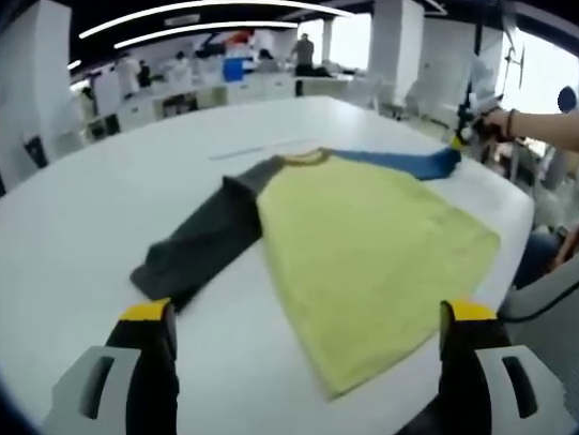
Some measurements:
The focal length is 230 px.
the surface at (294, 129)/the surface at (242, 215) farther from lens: The surface at (294, 129)
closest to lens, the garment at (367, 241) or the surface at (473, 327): The surface at (473, 327)
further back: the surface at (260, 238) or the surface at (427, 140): The surface at (427, 140)
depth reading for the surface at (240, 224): 0.323 m
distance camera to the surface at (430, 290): 0.224 m
